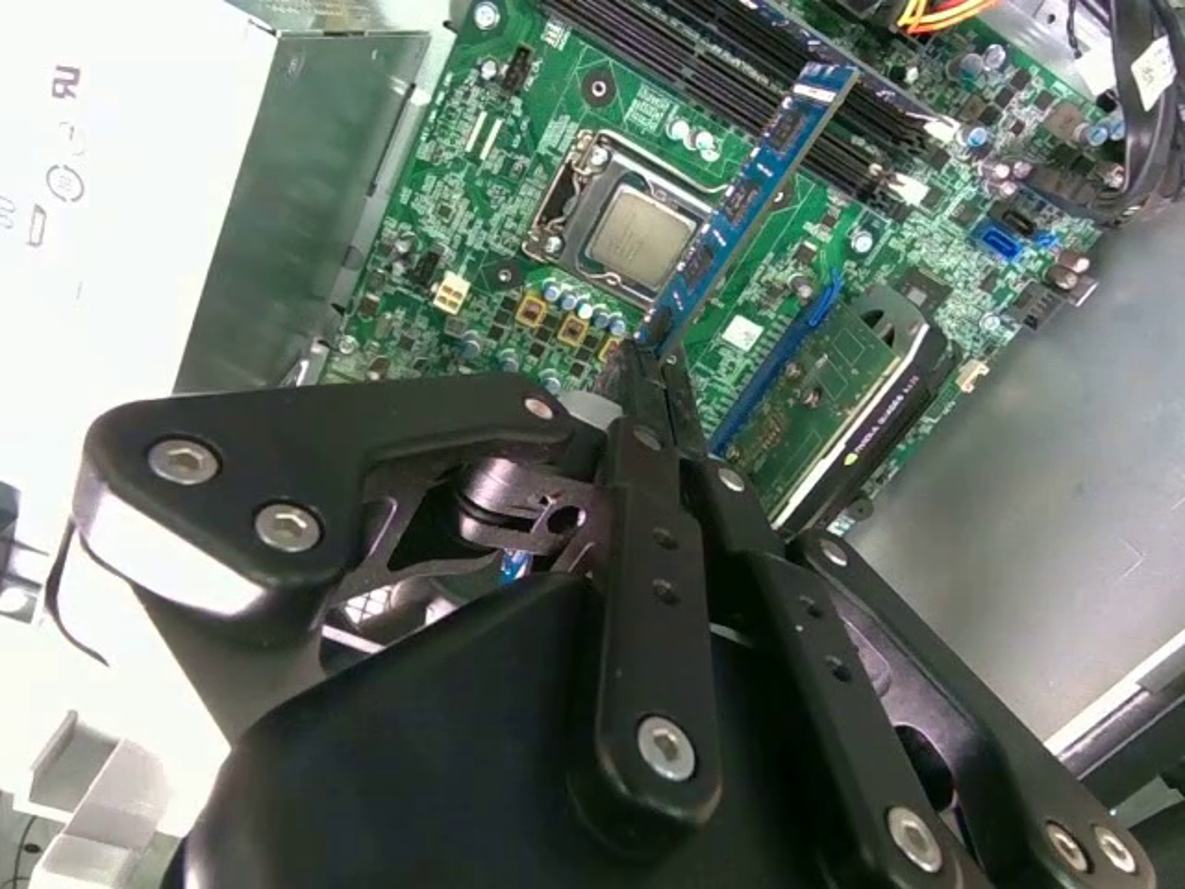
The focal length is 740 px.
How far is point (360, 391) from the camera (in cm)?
9.8
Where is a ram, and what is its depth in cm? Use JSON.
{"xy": [750, 186], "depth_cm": 17.6}
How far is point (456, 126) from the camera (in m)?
0.258
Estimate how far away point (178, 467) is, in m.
0.074
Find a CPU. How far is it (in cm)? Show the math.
Pixel: (639, 230)
Opposite edges: (620, 276), (660, 202)
Size in the image = √((660 − 620)² + (276 − 202)²) = 84 px
Actual size ≈ 3.0 cm
Depth = focal length × actual size ÷ size in the image = 740 × 3.0 ÷ 84 = 26.4 cm
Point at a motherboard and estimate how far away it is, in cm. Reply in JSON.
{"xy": [502, 186], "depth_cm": 26.8}
